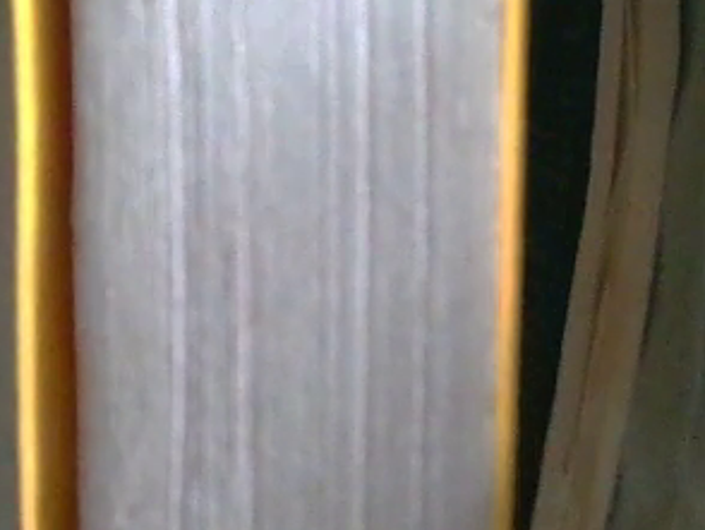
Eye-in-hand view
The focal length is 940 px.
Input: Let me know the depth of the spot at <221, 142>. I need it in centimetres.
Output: around 4.7 centimetres
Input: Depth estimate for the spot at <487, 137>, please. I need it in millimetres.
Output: around 47 millimetres
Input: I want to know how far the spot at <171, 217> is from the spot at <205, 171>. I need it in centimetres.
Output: around 0.3 centimetres
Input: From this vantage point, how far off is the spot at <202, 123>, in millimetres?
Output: around 46 millimetres
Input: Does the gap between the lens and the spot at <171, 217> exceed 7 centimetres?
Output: no
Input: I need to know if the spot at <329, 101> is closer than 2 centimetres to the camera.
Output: no
